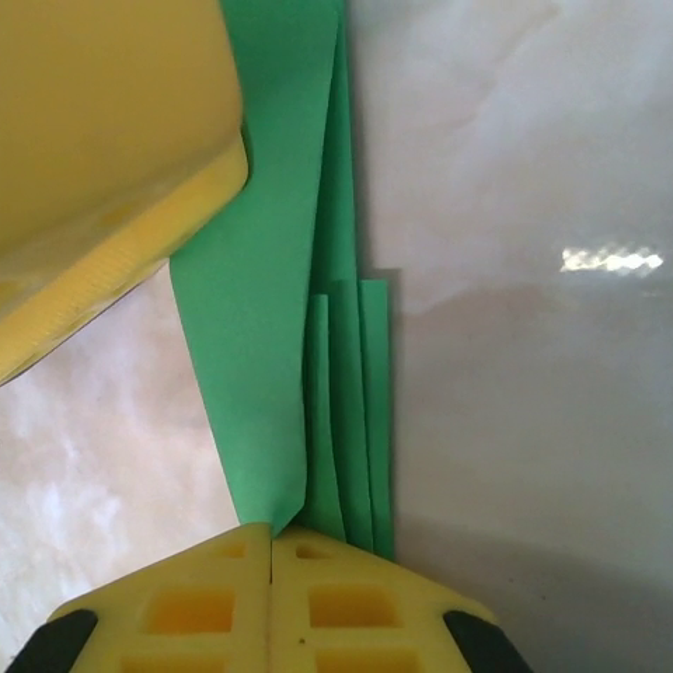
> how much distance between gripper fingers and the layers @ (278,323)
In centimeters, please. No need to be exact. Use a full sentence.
From the end effector fingertips to the layers @ (278,323) it is 4 centimeters.
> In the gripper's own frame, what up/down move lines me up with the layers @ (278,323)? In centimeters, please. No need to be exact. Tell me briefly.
It's 4 centimeters up in the gripper's frame.
